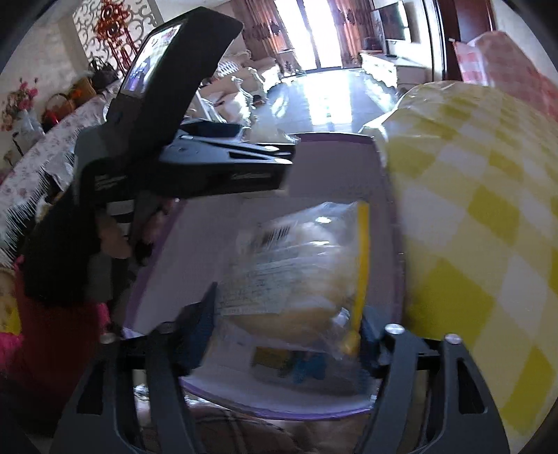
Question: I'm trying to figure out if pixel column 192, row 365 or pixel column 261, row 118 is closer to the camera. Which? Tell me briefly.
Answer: Pixel column 192, row 365 is closer to the camera.

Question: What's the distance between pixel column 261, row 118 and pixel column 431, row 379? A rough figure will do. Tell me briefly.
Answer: Looks like 295 centimetres.

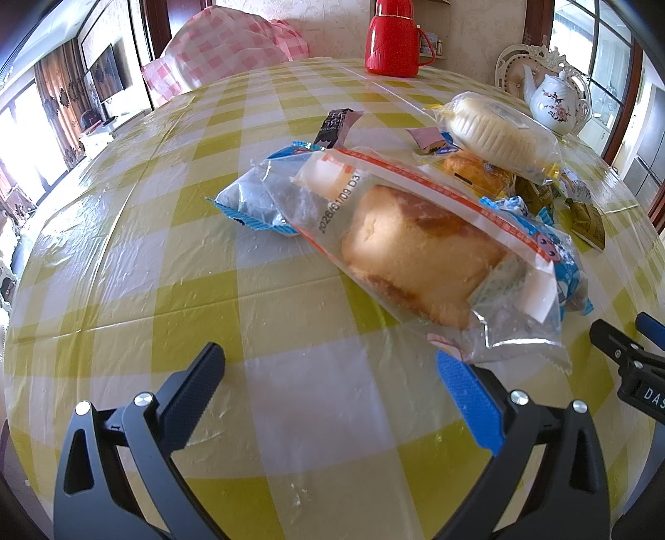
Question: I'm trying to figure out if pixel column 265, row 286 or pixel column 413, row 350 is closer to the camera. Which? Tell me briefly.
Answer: Pixel column 413, row 350 is closer to the camera.

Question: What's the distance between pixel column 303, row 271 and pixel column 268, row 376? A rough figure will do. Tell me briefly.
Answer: Looks like 6 centimetres.

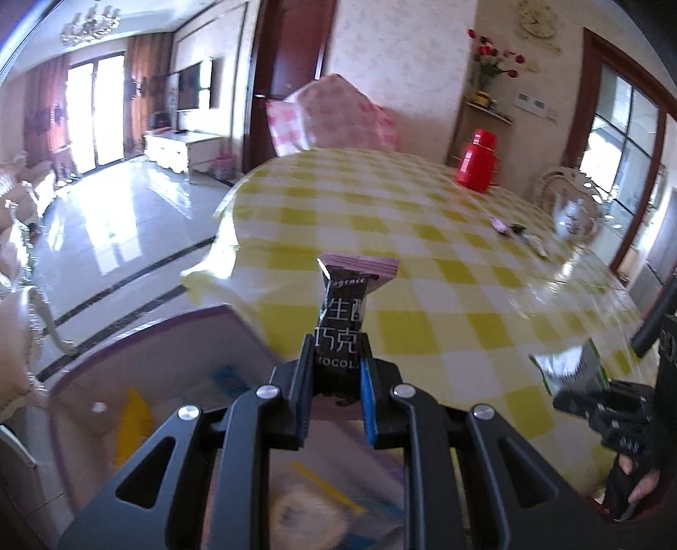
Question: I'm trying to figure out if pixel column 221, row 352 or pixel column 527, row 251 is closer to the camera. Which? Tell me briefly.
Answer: Pixel column 221, row 352 is closer to the camera.

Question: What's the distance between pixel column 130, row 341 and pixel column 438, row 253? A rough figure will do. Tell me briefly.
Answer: Looks like 43 centimetres.

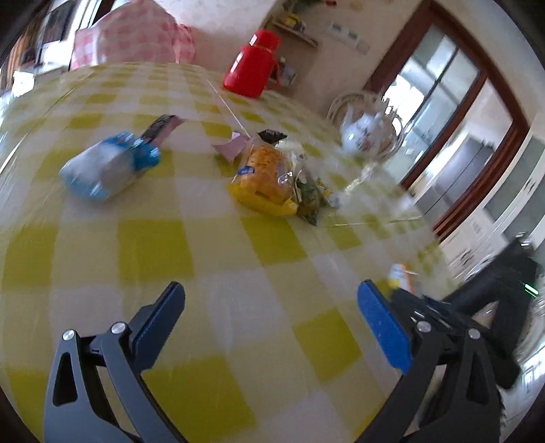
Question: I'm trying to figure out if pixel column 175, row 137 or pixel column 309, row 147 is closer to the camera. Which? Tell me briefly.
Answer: Pixel column 175, row 137 is closer to the camera.

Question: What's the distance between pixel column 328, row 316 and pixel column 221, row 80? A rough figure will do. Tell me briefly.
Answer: Looks like 81 centimetres.

